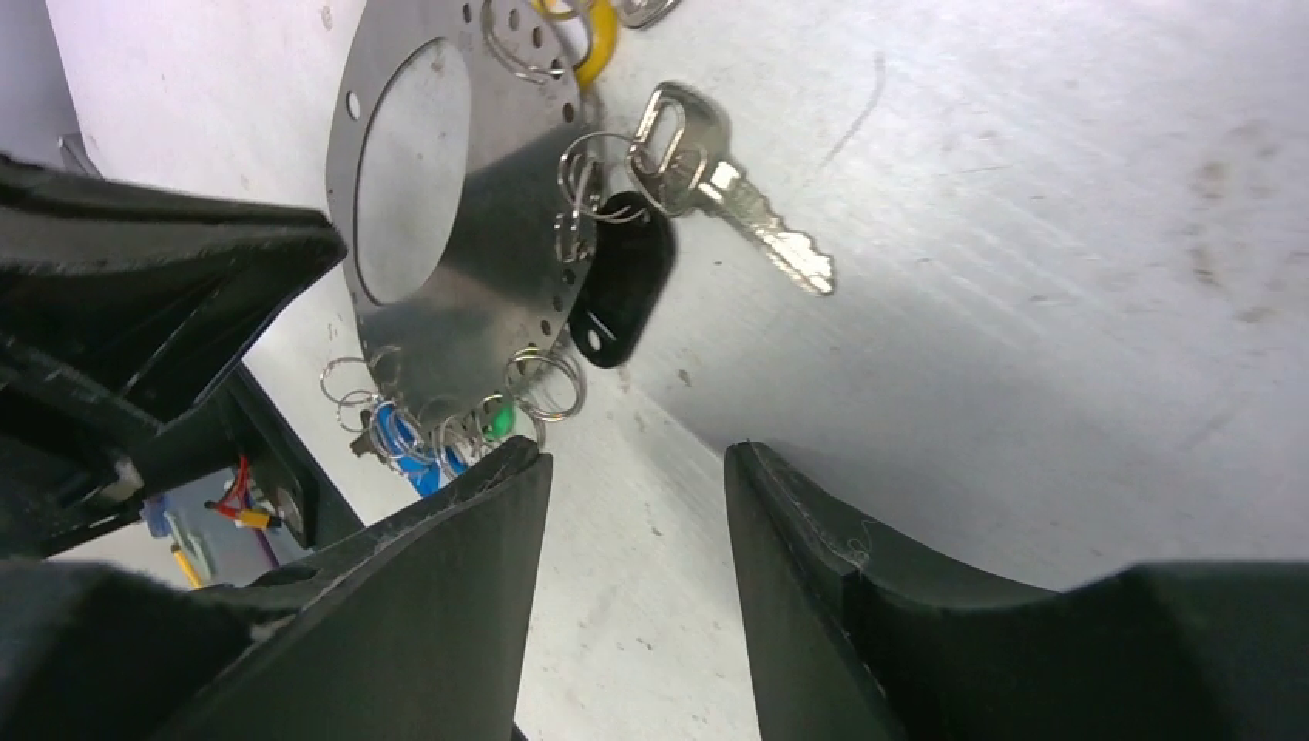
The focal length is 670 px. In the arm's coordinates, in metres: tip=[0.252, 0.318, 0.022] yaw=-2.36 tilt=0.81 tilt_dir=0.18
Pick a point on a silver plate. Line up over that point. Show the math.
Silver plate: at (488, 307)
Going straight down, the gripper lands at: (685, 421)
Error right in the image: about -0.071 m
Error up in the image: about 0.012 m
Image right, in the arm's axes = (cos(yaw), sin(yaw)) = (cos(-2.36), sin(-2.36)) = (-0.710, -0.704)
Image up, in the arm's axes = (-sin(yaw), cos(yaw)) = (0.704, -0.710)
Move = error right * image right + error up * image up = -0.071 * (-0.710, -0.704) + 0.012 * (0.704, -0.710) = (0.059, 0.041) m
Target = tip + move = (0.252, 0.318) + (0.059, 0.041) = (0.311, 0.359) m
Length of the move = sqrt(0.059^2 + 0.041^2) = 0.072 m
Lined up before the move (within 0.02 m)? 0.072 >= 0.02, so no
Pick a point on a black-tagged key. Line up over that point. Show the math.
Black-tagged key: at (619, 292)
Going straight down, the gripper lands at: (685, 421)
Error right in the image: about -0.020 m
Error up in the image: about 0.028 m
Image right, in the arm's axes = (cos(yaw), sin(yaw)) = (cos(-2.36), sin(-2.36)) = (-0.710, -0.704)
Image up, in the arm's axes = (-sin(yaw), cos(yaw)) = (0.704, -0.710)
Move = error right * image right + error up * image up = -0.020 * (-0.710, -0.704) + 0.028 * (0.704, -0.710) = (0.034, -0.006) m
Target = tip + move = (0.252, 0.318) + (0.034, -0.006) = (0.286, 0.312) m
Length of the move = sqrt(0.034^2 + (-0.006)^2) = 0.035 m
Lined up before the move (within 0.02 m)? 0.035 >= 0.02, so no
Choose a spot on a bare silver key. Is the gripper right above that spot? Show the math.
Bare silver key: at (693, 178)
Going straight down, the gripper lands at: (685, 421)
Error right in the image: about 0.001 m
Error up in the image: about 0.057 m
Image right, in the arm's axes = (cos(yaw), sin(yaw)) = (cos(-2.36), sin(-2.36)) = (-0.710, -0.704)
Image up, in the arm's axes = (-sin(yaw), cos(yaw)) = (0.704, -0.710)
Move = error right * image right + error up * image up = 0.001 * (-0.710, -0.704) + 0.057 * (0.704, -0.710) = (0.039, -0.041) m
Target = tip + move = (0.252, 0.318) + (0.039, -0.041) = (0.291, 0.277) m
Length of the move = sqrt(0.039^2 + (-0.041)^2) = 0.057 m
Lined up (within 0.02 m)? 0.057 >= 0.02, so no
